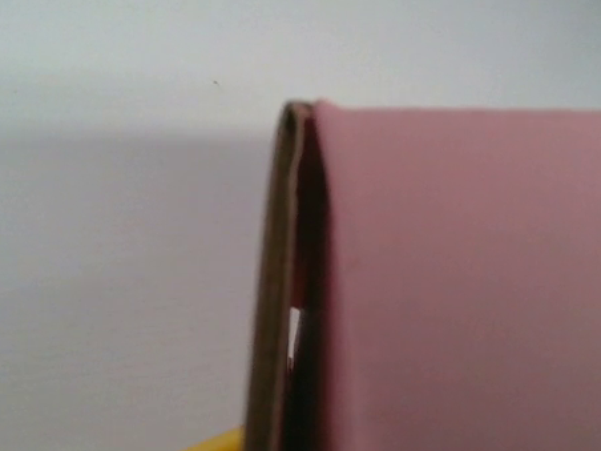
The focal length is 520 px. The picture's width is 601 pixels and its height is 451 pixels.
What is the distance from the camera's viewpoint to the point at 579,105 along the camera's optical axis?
1.498 ft

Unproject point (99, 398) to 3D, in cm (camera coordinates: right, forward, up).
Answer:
(-7.2, 18.2, -6.2)

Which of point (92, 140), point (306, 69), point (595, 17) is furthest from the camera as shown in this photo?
point (595, 17)

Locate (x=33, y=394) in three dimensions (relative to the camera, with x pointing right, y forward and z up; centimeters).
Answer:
(-9.2, 17.4, -5.8)

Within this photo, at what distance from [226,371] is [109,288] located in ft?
0.19

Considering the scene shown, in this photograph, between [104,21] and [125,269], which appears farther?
[104,21]

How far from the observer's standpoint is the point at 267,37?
1.108 ft

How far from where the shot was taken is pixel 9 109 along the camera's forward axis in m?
0.23

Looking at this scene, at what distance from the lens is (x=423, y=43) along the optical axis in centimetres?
41.1

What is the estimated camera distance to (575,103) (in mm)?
456

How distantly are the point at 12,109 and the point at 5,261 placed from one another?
3.08 inches

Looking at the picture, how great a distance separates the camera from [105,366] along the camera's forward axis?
0.620 feet

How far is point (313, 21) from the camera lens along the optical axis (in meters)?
0.37

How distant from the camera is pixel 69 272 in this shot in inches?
8.01

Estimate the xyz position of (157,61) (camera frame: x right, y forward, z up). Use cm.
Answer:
(-7.8, 28.8, 8.9)

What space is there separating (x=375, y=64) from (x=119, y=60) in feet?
0.58

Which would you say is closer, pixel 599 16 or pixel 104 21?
pixel 104 21

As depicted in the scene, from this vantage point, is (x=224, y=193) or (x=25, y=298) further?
(x=224, y=193)

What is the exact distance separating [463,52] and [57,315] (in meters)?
0.37

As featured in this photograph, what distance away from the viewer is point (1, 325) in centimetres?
18.3

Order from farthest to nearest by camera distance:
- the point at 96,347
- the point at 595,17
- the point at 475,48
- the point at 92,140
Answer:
the point at 595,17
the point at 475,48
the point at 92,140
the point at 96,347

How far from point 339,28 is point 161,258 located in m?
0.23

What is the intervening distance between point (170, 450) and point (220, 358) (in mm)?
40
